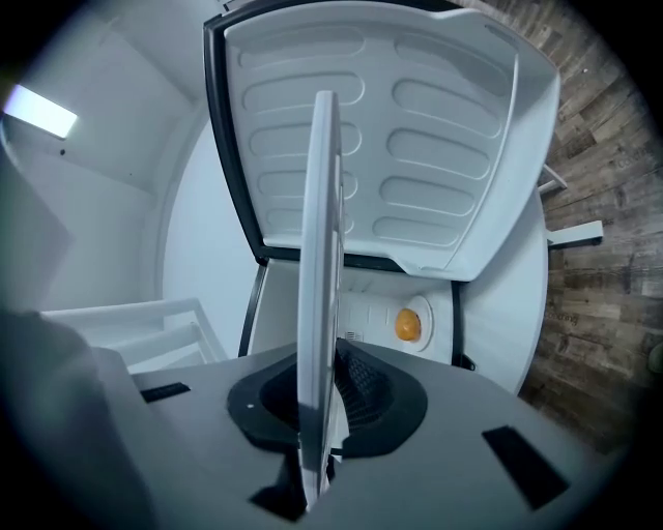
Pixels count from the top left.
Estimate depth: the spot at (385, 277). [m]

0.359 m

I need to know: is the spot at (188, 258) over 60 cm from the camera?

yep

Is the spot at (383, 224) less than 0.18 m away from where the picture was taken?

nope

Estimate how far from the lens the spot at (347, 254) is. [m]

0.268 m

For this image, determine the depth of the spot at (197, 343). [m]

0.810 m

